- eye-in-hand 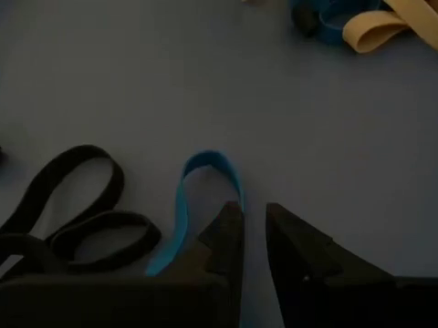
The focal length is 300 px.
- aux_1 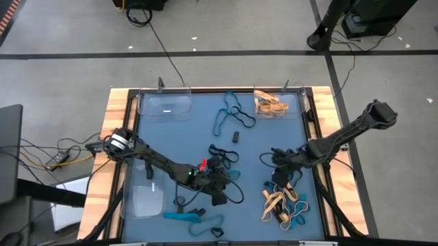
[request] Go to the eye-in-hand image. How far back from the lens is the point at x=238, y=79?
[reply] about 21.6 centimeters
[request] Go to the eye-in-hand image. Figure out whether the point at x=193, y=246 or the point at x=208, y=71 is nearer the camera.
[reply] the point at x=193, y=246
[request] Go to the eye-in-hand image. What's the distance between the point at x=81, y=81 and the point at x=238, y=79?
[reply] about 12.7 centimeters
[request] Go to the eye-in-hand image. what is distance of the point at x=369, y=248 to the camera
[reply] about 14.8 centimeters
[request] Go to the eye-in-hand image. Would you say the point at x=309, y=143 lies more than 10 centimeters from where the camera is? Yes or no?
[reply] yes
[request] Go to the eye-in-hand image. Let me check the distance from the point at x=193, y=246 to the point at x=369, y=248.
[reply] about 11.6 centimeters
